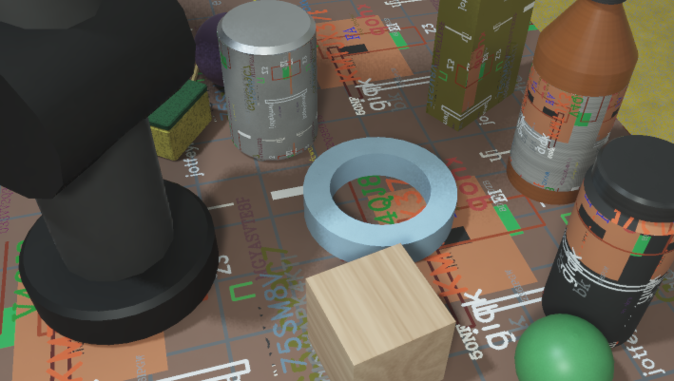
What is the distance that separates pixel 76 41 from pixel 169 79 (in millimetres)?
62

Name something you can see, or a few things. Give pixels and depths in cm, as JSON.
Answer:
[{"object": "block", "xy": [377, 329], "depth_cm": 37.9}, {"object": "jar", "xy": [625, 233], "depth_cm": 36.3}, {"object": "can", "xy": [270, 78], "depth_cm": 50.6}]

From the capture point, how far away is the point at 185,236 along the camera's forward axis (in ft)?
1.522

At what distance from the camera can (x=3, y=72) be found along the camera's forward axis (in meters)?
0.298

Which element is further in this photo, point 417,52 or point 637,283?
point 417,52

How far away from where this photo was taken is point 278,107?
52.6cm

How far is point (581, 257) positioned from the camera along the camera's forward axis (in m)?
0.397

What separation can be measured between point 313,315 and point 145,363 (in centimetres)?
11.2

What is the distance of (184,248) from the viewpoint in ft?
1.497

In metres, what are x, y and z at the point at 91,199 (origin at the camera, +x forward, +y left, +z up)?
(0.386, 0.136, -0.005)

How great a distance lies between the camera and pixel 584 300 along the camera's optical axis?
0.412m

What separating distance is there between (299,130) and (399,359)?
231 mm

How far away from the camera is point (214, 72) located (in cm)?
60.3

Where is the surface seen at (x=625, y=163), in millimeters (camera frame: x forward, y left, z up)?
(368, -156, 14)

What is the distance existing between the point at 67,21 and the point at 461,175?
13.15 inches

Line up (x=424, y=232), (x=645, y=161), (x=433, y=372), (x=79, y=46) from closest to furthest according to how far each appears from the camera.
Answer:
(x=79, y=46) → (x=645, y=161) → (x=433, y=372) → (x=424, y=232)

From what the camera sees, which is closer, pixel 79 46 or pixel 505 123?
pixel 79 46

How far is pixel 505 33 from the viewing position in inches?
22.10
